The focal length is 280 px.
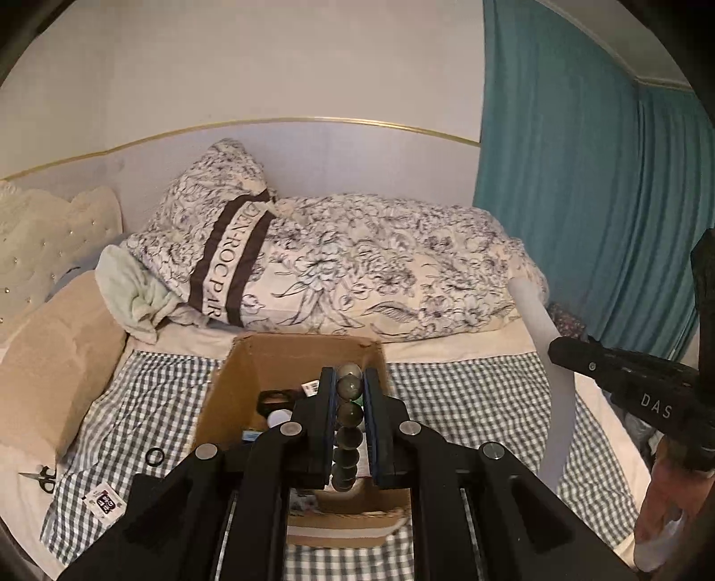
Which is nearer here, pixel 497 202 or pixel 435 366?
pixel 435 366

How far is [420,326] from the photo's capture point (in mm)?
632

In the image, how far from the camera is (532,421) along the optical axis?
436 mm

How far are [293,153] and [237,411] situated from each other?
1122mm

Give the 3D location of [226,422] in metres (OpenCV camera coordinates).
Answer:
(-0.165, 0.159, 0.330)

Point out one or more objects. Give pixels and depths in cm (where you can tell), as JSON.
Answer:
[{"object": "bed", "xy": [469, 402], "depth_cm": 49.3}, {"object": "little packet", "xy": [104, 504]}, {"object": "black ring", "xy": [153, 457]}, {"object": "open cardboard box", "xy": [233, 389], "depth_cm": 36.8}]

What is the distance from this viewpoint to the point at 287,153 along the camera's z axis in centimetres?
109.7

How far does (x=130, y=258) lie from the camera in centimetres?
56.6

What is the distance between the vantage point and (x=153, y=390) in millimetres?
441

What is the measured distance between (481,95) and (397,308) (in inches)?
47.35

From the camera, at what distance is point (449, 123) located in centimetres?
102.4

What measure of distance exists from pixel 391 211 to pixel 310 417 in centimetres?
81.1

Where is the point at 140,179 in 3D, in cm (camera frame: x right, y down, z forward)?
(-113.5, -69.9, 108.3)

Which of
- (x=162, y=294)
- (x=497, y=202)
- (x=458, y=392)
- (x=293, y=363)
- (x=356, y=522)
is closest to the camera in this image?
(x=356, y=522)

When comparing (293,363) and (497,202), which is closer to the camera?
(293,363)

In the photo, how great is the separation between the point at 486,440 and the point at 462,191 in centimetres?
116.8

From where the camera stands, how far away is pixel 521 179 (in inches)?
46.44

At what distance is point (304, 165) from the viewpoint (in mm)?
1129
